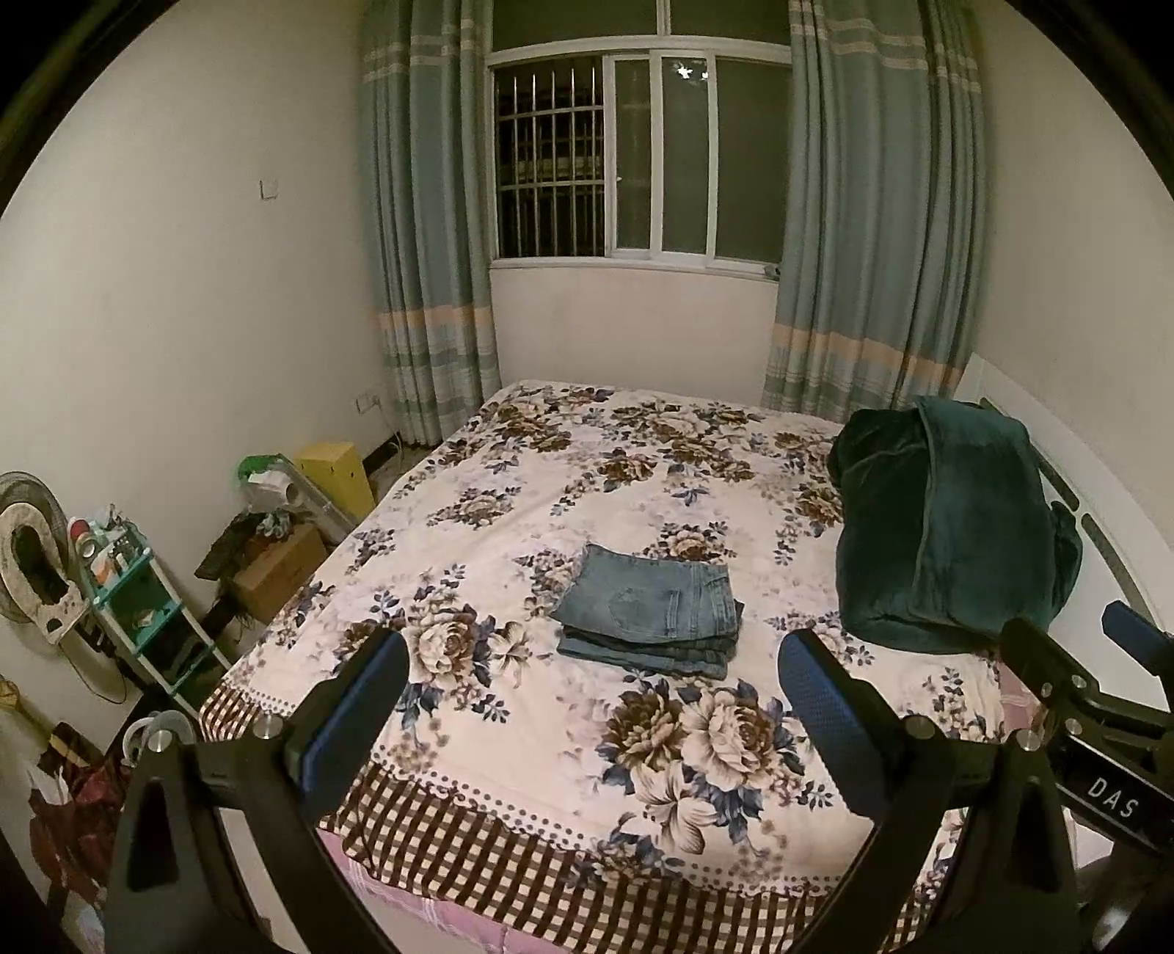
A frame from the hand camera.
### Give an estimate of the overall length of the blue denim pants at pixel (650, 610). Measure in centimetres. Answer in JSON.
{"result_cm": 33.0}

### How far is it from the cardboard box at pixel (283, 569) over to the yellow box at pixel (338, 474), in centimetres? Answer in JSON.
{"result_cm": 50.9}

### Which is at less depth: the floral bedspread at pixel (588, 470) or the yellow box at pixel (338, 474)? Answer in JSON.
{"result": "floral bedspread"}

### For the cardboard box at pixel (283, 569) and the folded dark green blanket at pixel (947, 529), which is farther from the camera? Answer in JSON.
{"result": "cardboard box"}

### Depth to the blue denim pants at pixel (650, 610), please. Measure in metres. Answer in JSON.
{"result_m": 0.821}

